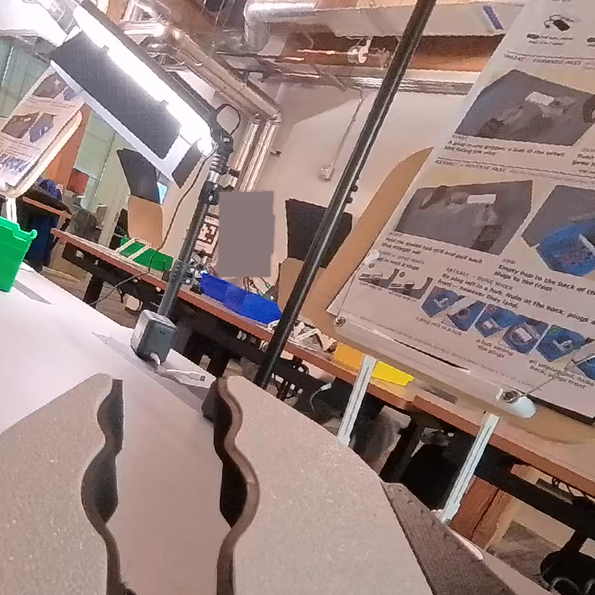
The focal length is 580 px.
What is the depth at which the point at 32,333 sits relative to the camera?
692 millimetres

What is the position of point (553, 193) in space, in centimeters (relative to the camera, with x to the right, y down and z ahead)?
(22.2, -8.1, 62.8)

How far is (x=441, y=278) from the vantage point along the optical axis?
63.5 centimetres

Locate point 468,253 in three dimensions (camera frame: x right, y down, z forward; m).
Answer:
(0.156, -0.031, 0.636)

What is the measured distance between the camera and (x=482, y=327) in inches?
23.12

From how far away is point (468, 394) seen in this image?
0.55 metres

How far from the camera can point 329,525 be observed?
84mm

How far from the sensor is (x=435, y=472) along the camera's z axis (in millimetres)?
2250

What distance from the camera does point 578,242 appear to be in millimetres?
590

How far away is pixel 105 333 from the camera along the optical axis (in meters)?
0.89

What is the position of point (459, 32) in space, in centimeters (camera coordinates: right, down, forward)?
(86.3, -146.5, 412.5)

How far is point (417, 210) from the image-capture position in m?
0.70
